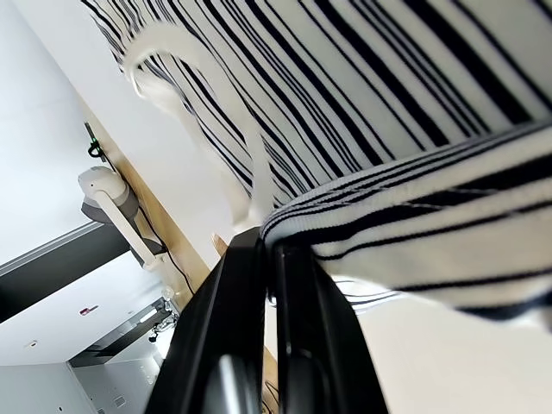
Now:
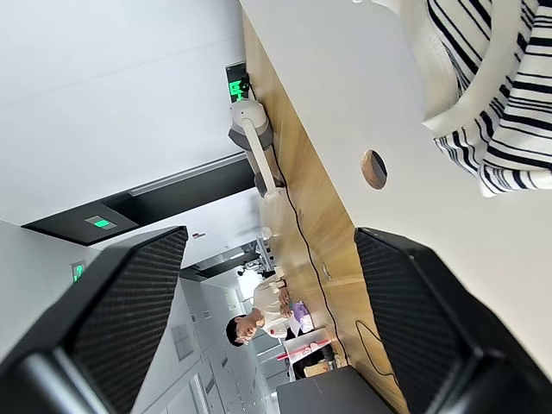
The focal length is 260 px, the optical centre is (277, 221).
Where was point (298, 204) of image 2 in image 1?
[184, 268]
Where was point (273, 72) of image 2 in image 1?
[115, 143]
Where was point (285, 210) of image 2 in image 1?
[176, 271]
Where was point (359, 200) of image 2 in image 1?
hidden
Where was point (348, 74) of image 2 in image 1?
[172, 163]
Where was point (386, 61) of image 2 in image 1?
[195, 160]
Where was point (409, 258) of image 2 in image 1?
on the gripper
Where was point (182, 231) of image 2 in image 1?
on the gripper
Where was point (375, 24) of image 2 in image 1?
[174, 126]
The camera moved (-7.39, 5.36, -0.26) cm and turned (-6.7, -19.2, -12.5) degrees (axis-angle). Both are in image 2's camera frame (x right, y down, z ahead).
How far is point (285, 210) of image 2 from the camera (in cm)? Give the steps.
In image 1: (176, 271)
Lens distortion: small
Corrected for the turn = (176, 271) rotated by (6.7, 19.2, 12.5) degrees = (263, 226)
Disparity in x = 263 - 285 = -22 px
Pixels from centre = 263 - 277 = -14 px
Depth = (focal length * move right - pixels from centre * move ahead) / disparity = (260 * (-7.39) - (-14) * (-0.26)) / (-22) = (-1921.4 - 3.64) / (-22) = -1925.04 / (-22) = 87.5 cm
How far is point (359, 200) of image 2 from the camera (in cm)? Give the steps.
In image 1: hidden, so can't triangulate
Depth: about 36.0 cm
